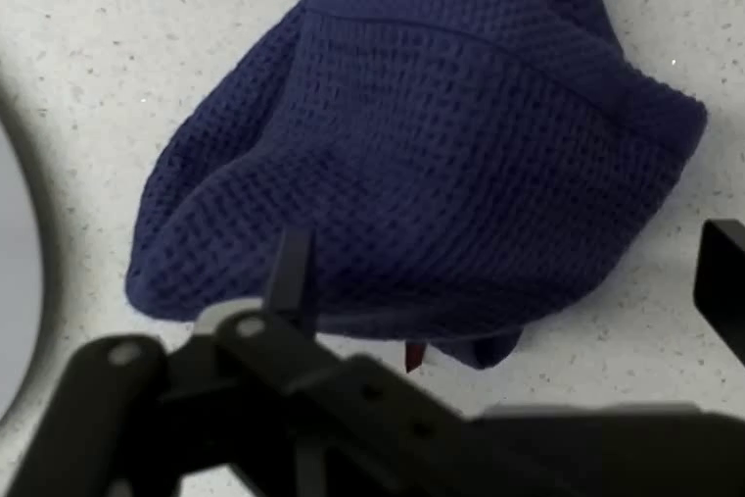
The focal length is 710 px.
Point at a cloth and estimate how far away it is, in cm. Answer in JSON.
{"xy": [434, 124], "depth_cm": 18.2}
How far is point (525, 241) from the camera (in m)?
0.19
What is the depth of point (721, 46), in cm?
25.2
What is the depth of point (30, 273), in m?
0.27
